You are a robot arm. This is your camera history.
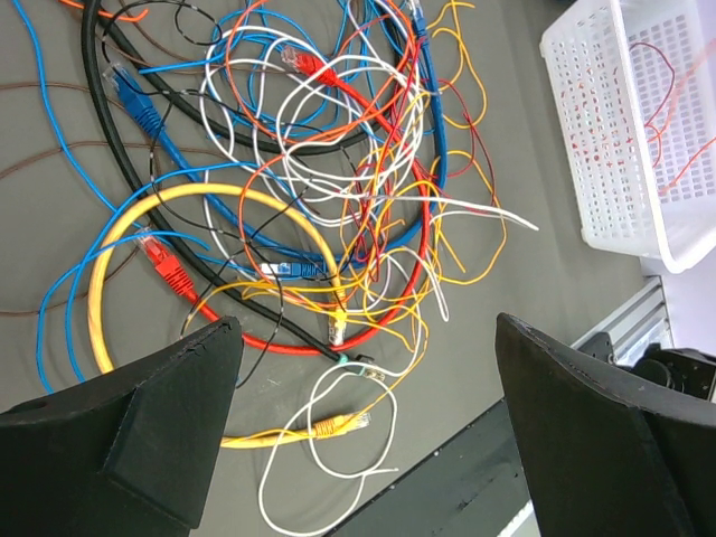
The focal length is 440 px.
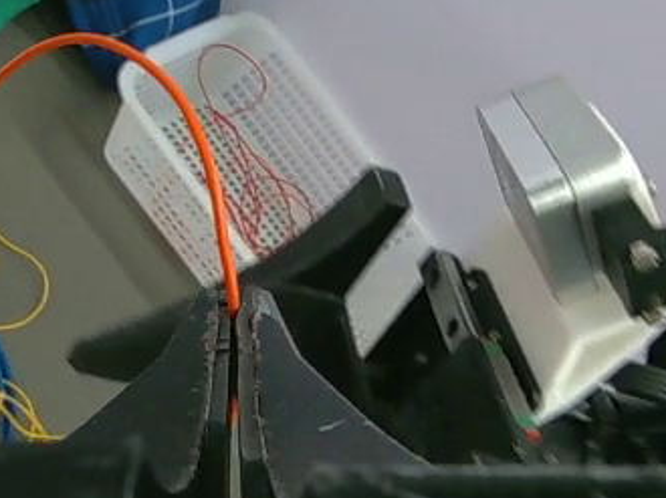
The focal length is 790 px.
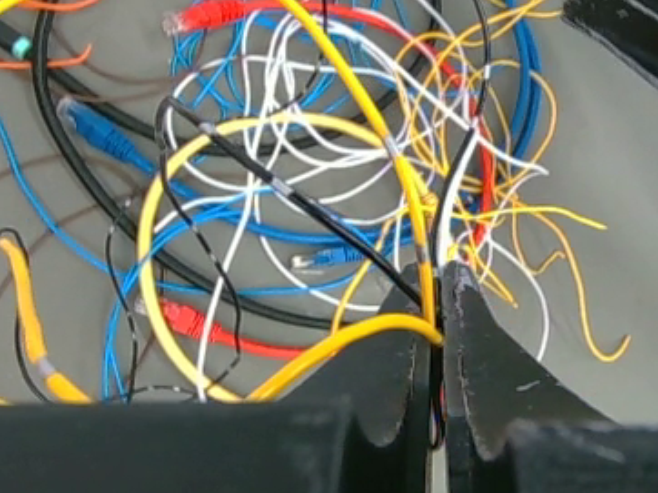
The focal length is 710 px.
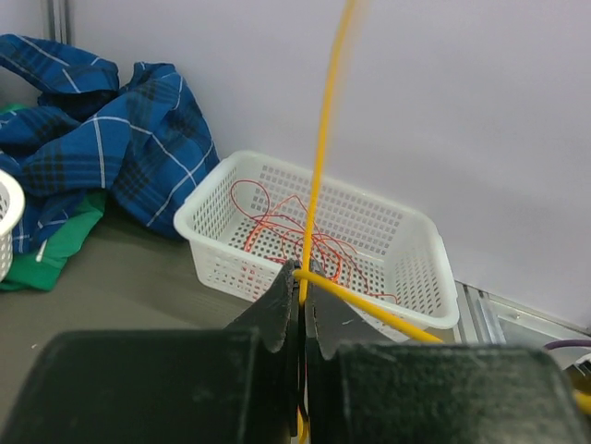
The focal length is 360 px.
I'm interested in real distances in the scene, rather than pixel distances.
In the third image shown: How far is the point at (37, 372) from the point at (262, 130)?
16cm
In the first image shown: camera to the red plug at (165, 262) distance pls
26cm
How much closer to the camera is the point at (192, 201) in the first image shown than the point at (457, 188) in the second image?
57cm
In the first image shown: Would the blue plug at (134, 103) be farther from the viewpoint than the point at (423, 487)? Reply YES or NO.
NO
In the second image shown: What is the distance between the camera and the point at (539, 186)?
18cm
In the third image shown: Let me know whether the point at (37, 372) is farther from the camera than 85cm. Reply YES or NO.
NO
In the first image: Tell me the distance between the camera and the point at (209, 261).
28cm
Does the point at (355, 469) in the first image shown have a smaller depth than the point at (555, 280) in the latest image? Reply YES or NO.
YES
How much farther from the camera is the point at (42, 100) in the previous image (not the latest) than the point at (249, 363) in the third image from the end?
27cm
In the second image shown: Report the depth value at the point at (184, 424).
8cm
